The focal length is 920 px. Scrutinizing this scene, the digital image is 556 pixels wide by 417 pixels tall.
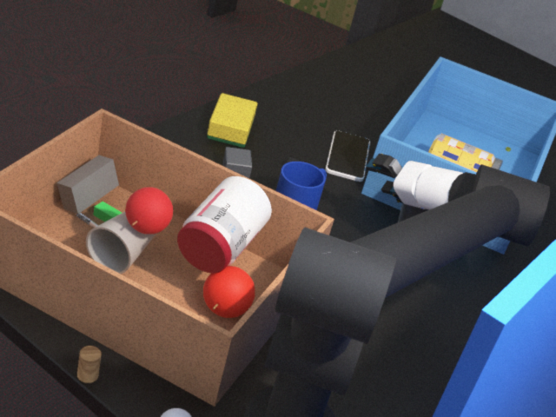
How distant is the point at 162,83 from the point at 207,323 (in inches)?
99.47

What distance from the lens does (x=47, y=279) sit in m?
1.166

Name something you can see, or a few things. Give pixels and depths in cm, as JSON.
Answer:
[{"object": "block", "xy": [238, 161], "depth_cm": 151.6}, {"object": "sponge", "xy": [232, 120], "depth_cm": 161.2}]

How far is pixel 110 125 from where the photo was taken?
54.92 inches

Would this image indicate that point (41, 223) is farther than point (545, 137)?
No

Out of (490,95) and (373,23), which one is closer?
(490,95)

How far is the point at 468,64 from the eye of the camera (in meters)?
2.099

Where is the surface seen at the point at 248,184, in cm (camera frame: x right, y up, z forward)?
(-4.1, 3.3, 125.4)

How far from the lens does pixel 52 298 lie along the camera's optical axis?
1179 millimetres

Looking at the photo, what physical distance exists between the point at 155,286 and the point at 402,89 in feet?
2.829

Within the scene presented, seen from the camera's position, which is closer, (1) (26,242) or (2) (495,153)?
(1) (26,242)

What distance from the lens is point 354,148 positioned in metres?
1.680

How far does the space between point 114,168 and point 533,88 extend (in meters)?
1.092

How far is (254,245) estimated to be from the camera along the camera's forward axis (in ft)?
4.513

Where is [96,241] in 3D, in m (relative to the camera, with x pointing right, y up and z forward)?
(-0.255, -0.047, 1.288)

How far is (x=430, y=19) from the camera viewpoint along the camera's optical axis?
89.17 inches

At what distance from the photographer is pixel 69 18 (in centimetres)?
376.3

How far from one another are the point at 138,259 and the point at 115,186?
0.147m
